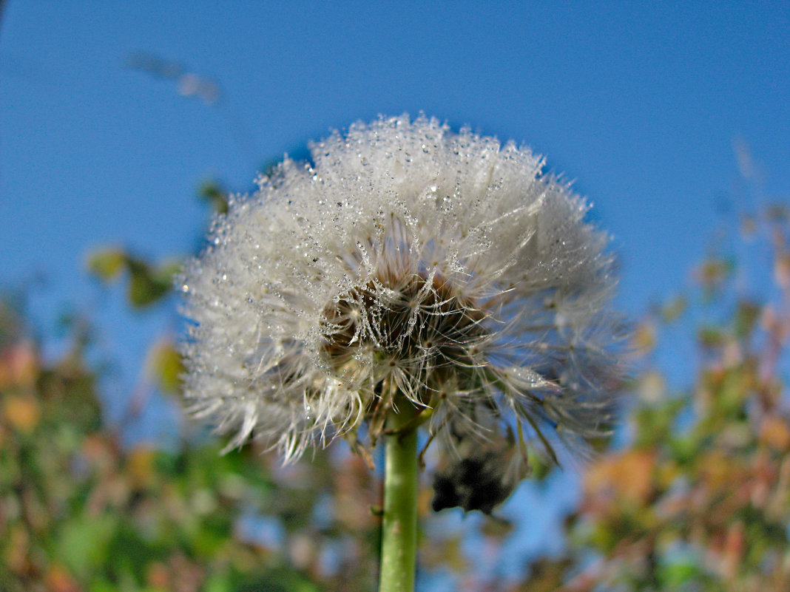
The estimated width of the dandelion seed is 4.0 centimetres.
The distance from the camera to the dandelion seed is 8.1 centimetres.
